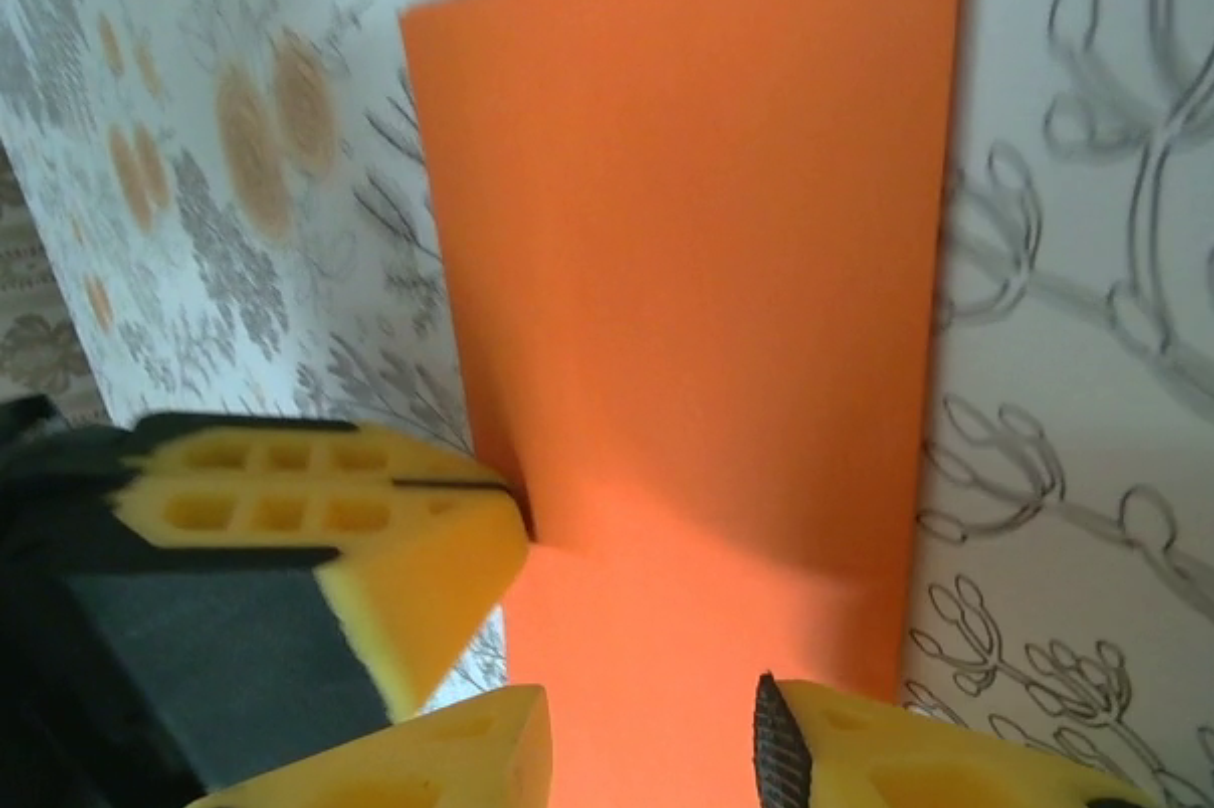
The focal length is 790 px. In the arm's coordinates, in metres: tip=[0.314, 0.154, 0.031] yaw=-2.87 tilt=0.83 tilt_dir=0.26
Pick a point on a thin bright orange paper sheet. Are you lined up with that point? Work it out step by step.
Thin bright orange paper sheet: pixel (686, 147)
Where the gripper would land if it went straight down: (777, 630)
Error right in the picture ≈ -0.016 m
Error up in the picture ≈ 0.061 m
Picture right, in the arm's axes = (cos(yaw), sin(yaw)) = (cos(-2.87), sin(-2.87)) = (-0.963, -0.268)
Picture up, in the arm's axes = (-sin(yaw), cos(yaw)) = (0.268, -0.963)
Move = error right × picture right + error up × picture up = -0.016 × (-0.963, -0.268) + 0.061 × (0.268, -0.963) = (0.032, -0.054) m
Goal = tip + move = (0.314, 0.154) + (0.032, -0.054) = (0.346, 0.100) m
Distance to move = √(0.032² + (-0.054)²) = 0.063 m
Lined up (within 0.02 m)? 0.063 ≥ 0.02, so no
